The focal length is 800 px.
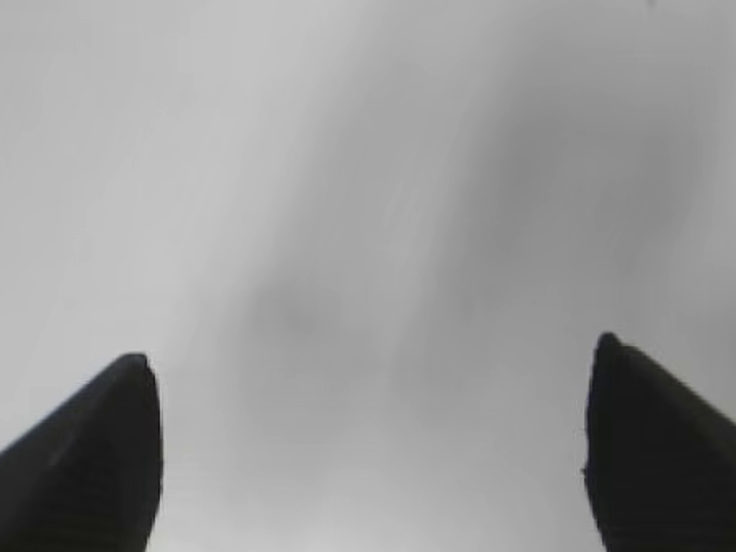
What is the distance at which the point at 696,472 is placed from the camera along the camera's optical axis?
8.6 centimetres

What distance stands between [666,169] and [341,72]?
80mm

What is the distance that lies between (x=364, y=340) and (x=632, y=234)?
6.6 centimetres

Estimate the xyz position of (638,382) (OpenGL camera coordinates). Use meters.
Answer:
(0.035, -0.014, -0.104)

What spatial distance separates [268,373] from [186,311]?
2.4cm

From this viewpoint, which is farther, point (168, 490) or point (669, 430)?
point (168, 490)

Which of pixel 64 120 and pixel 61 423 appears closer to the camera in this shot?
pixel 61 423

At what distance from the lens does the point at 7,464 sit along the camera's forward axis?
3.51 inches

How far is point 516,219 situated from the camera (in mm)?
185

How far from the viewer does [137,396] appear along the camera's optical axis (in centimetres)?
11.0

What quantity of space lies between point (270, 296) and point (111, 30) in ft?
0.258

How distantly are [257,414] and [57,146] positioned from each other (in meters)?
0.082

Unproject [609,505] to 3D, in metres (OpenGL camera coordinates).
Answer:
(0.033, -0.031, -0.112)

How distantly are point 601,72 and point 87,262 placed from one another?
131mm

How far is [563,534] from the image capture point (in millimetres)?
179

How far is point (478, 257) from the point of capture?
0.608 feet

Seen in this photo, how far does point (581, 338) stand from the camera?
182 mm

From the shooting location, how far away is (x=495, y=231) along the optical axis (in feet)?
0.608

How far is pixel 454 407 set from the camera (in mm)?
183

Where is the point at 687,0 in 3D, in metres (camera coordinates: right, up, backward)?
(0.076, 0.065, -0.186)

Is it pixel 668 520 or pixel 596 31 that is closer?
pixel 668 520
